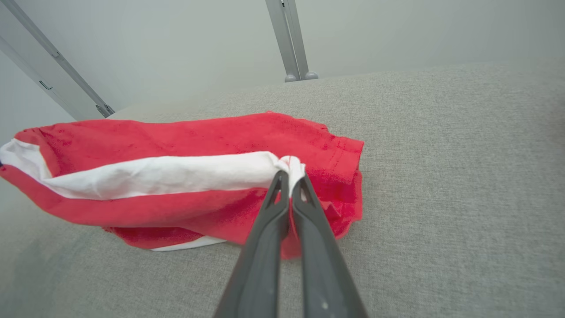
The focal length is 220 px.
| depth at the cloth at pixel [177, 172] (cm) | 13.0 |
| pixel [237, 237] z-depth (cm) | 14.6 |
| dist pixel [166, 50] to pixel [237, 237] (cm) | 83.4 |
